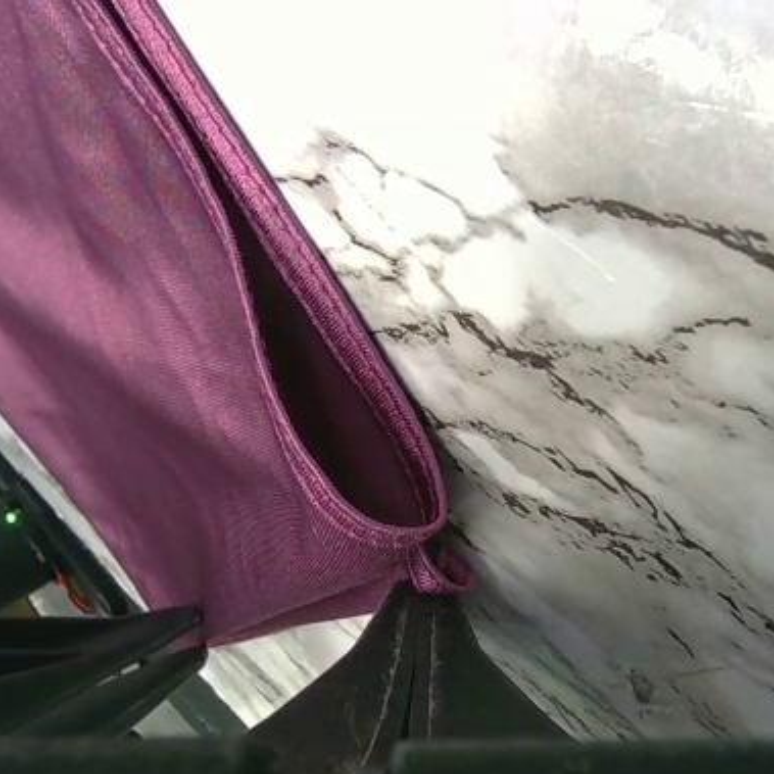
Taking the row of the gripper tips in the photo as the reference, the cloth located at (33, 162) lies above it.
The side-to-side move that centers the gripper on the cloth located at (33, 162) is 8.4 cm to the left.
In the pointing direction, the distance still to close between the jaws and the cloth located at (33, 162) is 8.3 cm.
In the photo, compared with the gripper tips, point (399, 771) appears lower.
